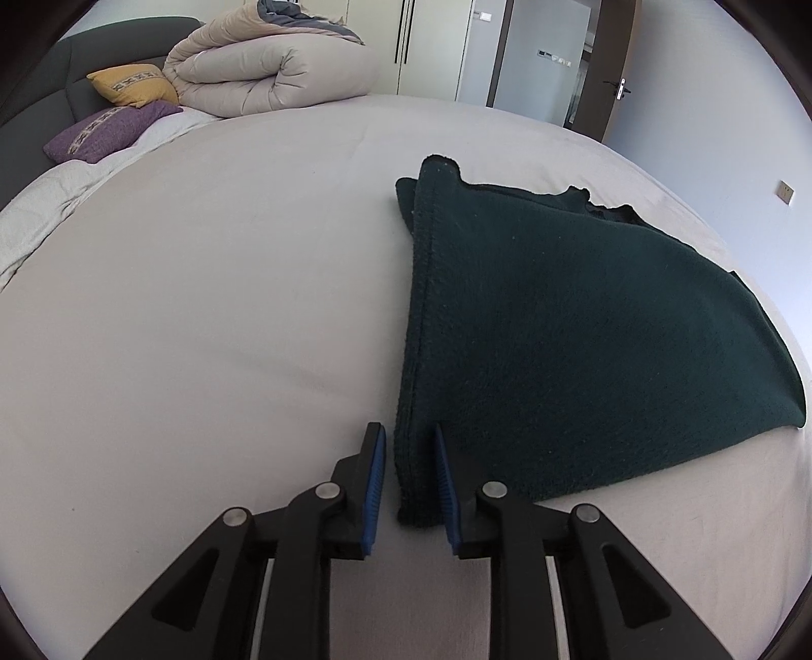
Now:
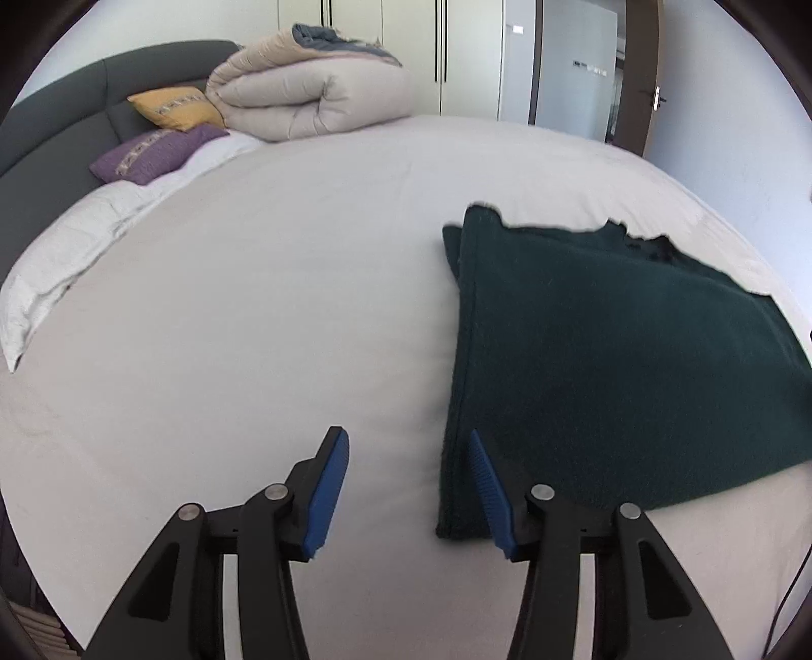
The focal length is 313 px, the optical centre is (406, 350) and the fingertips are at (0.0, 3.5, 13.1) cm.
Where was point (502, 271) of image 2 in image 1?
[462, 223]
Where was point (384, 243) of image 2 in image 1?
[334, 200]
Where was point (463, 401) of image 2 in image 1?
[418, 370]
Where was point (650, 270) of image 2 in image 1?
[615, 230]
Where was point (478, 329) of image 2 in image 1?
[434, 285]
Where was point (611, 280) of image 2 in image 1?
[578, 238]
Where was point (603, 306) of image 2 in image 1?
[572, 261]
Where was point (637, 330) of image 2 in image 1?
[609, 287]
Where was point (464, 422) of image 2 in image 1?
[419, 394]
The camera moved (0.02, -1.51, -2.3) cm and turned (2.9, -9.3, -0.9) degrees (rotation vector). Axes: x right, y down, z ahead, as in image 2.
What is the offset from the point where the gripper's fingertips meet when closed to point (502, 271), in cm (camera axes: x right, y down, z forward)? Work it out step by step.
Same point in image 1: (462, 223)
Lens distortion: too large to triangulate
Depth by eye ≈ 20.7 cm
Right of the camera ≈ 6.7 cm
Down from the camera ≈ -5.5 cm
Offset = (right, down, depth) - fingertips = (6.7, -5.5, 20.7) - (0.0, 3.5, 13.1) = (6.7, -9.0, 7.6) cm
Between the fingers? no
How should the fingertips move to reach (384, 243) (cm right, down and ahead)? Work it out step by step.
Same point in image 1: (334, 200)
Lens distortion: too large to triangulate
Depth by eye ≈ 26.1 cm
Right of the camera ≈ -1.9 cm
Down from the camera ≈ -9.3 cm
Offset = (right, down, depth) - fingertips = (-1.9, -9.3, 26.1) - (0.0, 3.5, 13.1) = (-1.9, -12.8, 13.0) cm
Between the fingers? no
